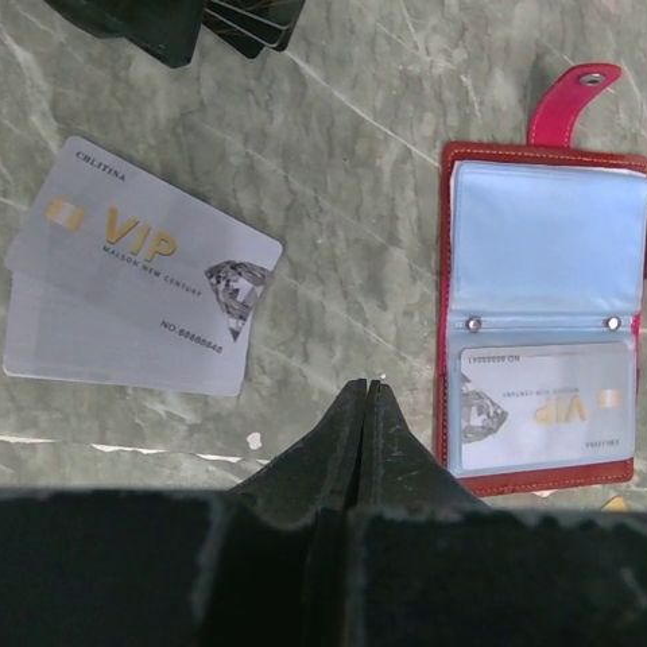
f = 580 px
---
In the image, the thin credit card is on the right.
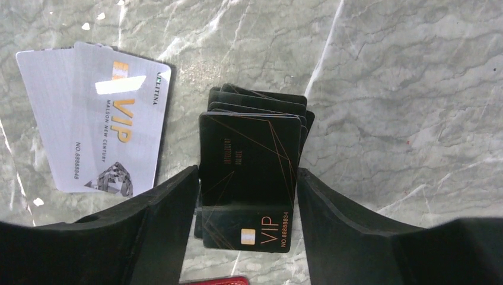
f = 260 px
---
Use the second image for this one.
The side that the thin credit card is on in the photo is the left.
